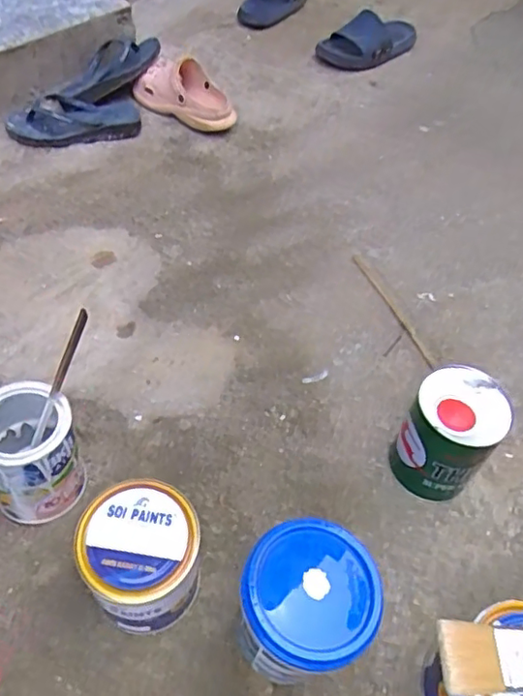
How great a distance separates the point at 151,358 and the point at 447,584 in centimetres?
46.1

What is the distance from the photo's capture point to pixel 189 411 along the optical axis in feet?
2.55

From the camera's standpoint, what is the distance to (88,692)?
0.58 meters

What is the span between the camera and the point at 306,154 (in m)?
1.15

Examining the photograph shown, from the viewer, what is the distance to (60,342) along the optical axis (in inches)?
33.06

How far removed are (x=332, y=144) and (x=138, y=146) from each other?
15.05 inches

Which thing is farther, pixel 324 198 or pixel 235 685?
pixel 324 198

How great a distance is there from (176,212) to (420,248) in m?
0.42

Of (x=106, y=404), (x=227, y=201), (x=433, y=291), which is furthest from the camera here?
(x=227, y=201)

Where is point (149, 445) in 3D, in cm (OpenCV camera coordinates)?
(-13.9, 12.1, 74.0)

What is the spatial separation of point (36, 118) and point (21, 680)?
0.96 meters

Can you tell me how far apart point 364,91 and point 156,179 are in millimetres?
525

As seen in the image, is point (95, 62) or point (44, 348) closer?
point (44, 348)

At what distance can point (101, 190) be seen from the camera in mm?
1048

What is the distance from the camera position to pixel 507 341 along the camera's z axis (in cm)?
86.9

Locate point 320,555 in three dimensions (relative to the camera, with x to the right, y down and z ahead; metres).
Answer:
(0.050, 0.178, 0.520)

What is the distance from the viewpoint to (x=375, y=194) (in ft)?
3.50

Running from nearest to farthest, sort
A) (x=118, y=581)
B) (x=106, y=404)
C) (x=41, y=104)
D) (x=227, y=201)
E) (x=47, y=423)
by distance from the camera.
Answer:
1. (x=118, y=581)
2. (x=47, y=423)
3. (x=106, y=404)
4. (x=227, y=201)
5. (x=41, y=104)

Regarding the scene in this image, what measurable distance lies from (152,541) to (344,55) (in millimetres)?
1186

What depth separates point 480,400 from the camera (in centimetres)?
64.6

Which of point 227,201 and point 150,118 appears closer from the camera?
point 227,201

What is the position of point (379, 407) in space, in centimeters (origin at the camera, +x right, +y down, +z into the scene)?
(15.5, 7.8, 79.4)

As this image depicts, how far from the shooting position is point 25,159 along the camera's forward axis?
109.2cm
